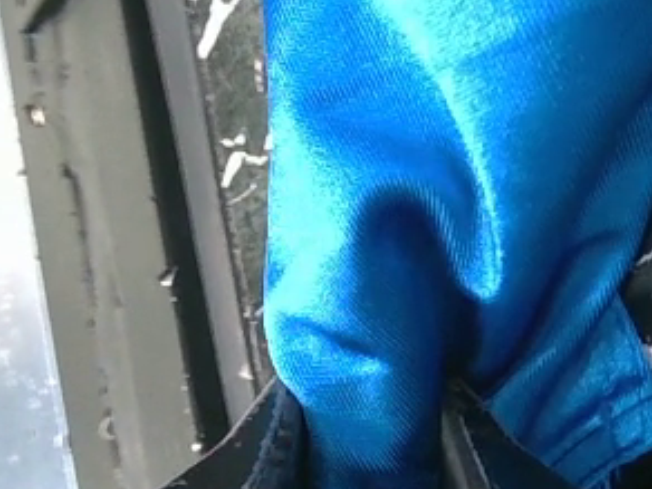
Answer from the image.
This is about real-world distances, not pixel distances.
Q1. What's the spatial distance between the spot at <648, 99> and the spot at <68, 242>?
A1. 0.255m

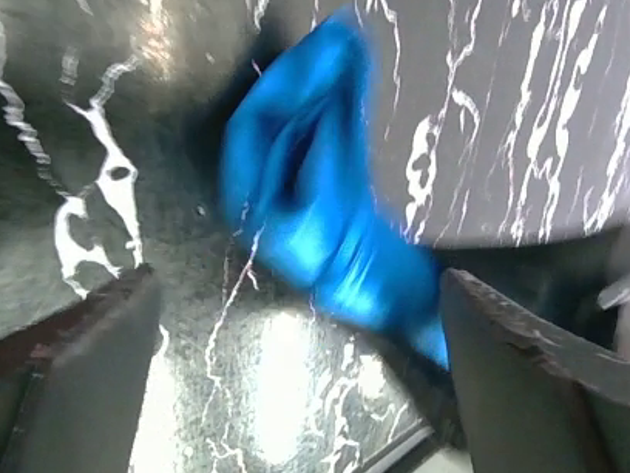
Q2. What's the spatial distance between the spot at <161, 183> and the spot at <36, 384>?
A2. 0.108m

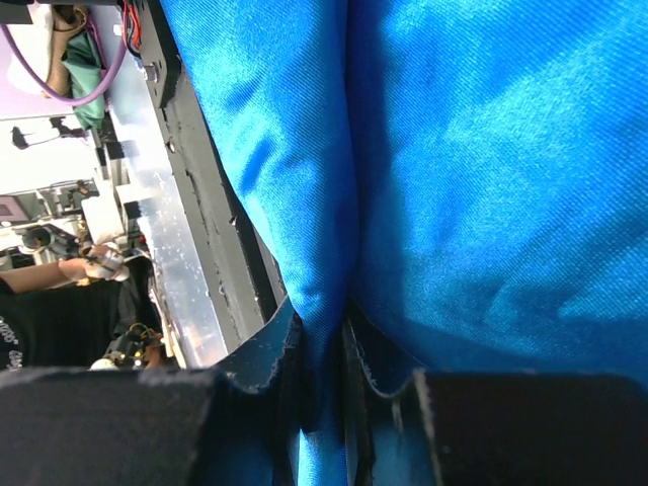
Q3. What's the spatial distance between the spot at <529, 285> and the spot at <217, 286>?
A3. 0.268m

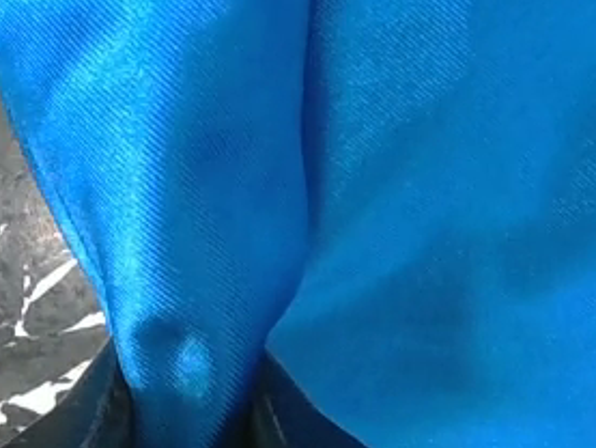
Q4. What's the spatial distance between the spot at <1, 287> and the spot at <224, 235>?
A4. 0.062m

